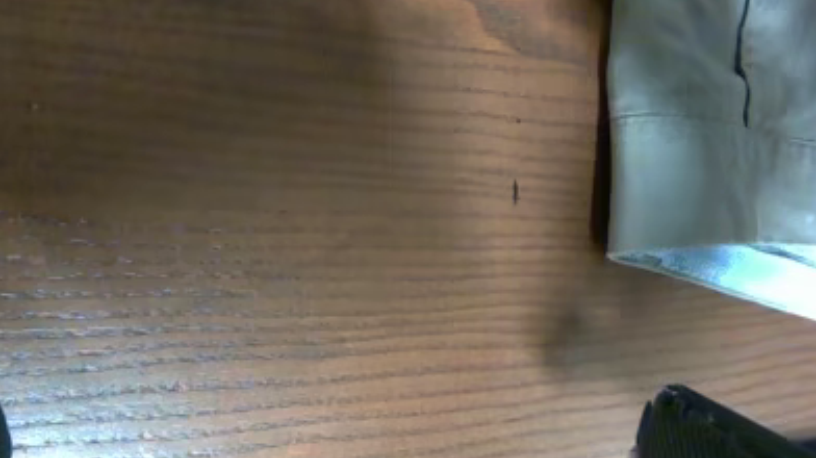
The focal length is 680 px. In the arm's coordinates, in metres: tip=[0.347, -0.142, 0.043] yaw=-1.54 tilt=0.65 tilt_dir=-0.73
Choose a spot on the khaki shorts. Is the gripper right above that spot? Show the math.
Khaki shorts: pixel (800, 59)
Going straight down, the gripper lands at: (205, 345)
Offset right in the image ≈ 0.196 m
Offset up in the image ≈ 0.077 m
Image right, in the arm's axes = (cos(yaw), sin(yaw)) = (cos(-1.54), sin(-1.54)) = (0.031, -1.000)
Image up, in the arm's axes = (-sin(yaw), cos(yaw)) = (1.000, 0.031)
Move = offset right × image right + offset up × image up = 0.196 × (0.031, -1.000) + 0.077 × (1.000, 0.031) = (0.083, -0.194) m
Target = tip + move = (0.347, -0.142) + (0.083, -0.194) = (0.430, -0.336) m
Distance to move = √(0.083² + (-0.194)²) = 0.211 m
Lined up (within 0.02 m)? 0.211 ≥ 0.02, so no
